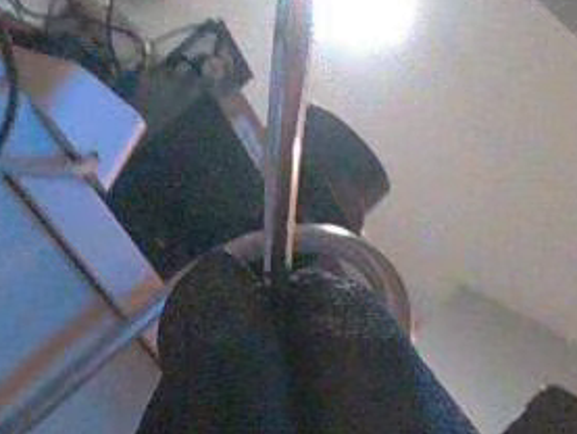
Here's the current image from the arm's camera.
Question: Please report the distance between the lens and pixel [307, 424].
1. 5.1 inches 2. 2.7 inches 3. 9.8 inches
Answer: 2. 2.7 inches

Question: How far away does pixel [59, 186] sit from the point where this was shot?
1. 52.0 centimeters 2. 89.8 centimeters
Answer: 1. 52.0 centimeters

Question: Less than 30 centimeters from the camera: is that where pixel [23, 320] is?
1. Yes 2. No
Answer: 2. No

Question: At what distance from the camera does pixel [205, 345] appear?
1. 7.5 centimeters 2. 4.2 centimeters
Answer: 1. 7.5 centimeters

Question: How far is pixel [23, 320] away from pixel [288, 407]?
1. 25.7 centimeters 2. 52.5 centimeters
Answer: 2. 52.5 centimeters

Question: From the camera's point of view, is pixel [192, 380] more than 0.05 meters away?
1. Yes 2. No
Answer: 1. Yes

